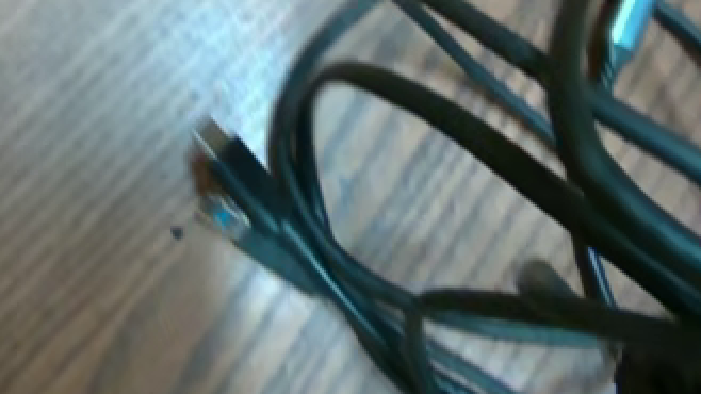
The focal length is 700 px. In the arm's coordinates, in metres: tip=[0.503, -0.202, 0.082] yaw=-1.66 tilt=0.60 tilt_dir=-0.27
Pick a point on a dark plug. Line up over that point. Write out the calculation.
Dark plug: pixel (226, 179)
Going straight down, the gripper lands at: (246, 292)
Error right in the picture ~ -0.006 m
Error up in the picture ~ 0.029 m
Picture right, in the arm's axes = (cos(yaw), sin(yaw)) = (cos(-1.66), sin(-1.66)) = (-0.089, -0.996)
Picture up, in the arm's axes = (-sin(yaw), cos(yaw)) = (0.996, -0.089)
Move = error right * picture right + error up * picture up = -0.006 * (-0.089, -0.996) + 0.029 * (0.996, -0.089) = (0.029, 0.003) m
New position = tip + move = (0.503, -0.202) + (0.029, 0.003) = (0.532, -0.199) m
Length of the move = sqrt(0.029**2 + 0.003**2) = 0.029 m
Already lined up (within 0.02 m)? 0.029 >= 0.02, so no
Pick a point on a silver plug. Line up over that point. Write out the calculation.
Silver plug: pixel (638, 1)
Going straight down, the gripper lands at: (246, 292)
Error right in the picture ~ 0.110 m
Error up in the picture ~ 0.082 m
Picture right, in the arm's axes = (cos(yaw), sin(yaw)) = (cos(-1.66), sin(-1.66)) = (-0.089, -0.996)
Picture up, in the arm's axes = (-sin(yaw), cos(yaw)) = (0.996, -0.089)
Move = error right * picture right + error up * picture up = 0.110 * (-0.089, -0.996) + 0.082 * (0.996, -0.089) = (0.072, -0.117) m
New position = tip + move = (0.503, -0.202) + (0.072, -0.117) = (0.575, -0.319) m
Length of the move = sqrt(0.072**2 + (-0.117)**2) = 0.137 m
Already lined up (within 0.02 m)? 0.137 >= 0.02, so no
